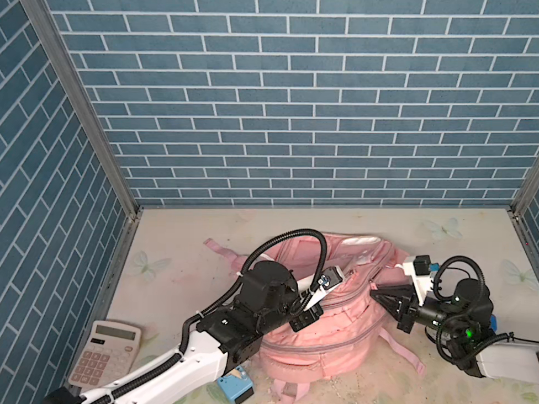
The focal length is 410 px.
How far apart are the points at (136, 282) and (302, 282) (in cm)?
58.8
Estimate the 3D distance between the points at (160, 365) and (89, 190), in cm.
72.6
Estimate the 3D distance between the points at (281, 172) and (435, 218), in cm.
48.3
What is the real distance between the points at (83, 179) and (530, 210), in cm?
126.1
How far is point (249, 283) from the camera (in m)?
0.599
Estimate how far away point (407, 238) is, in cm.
113.8
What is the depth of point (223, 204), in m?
1.277
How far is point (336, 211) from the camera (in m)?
1.245
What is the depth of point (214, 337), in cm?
57.4
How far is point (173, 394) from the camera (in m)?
0.508
